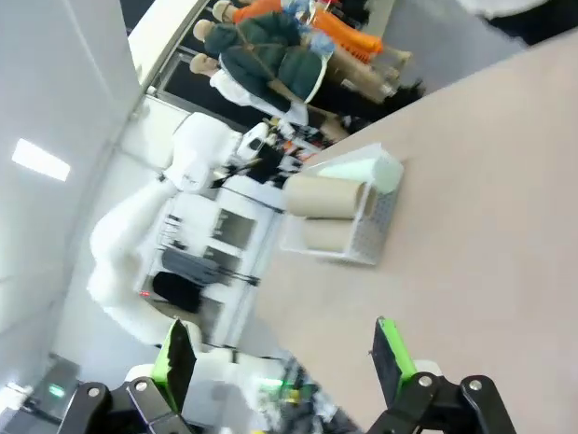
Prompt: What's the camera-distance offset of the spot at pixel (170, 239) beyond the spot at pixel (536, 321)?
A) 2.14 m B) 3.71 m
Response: B)

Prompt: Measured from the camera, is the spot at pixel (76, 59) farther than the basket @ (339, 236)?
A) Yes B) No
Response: A)

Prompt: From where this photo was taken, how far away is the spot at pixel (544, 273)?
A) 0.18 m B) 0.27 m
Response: B)

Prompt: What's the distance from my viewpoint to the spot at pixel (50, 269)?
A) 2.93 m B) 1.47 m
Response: A)

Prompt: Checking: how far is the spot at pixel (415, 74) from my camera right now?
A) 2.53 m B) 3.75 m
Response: A)

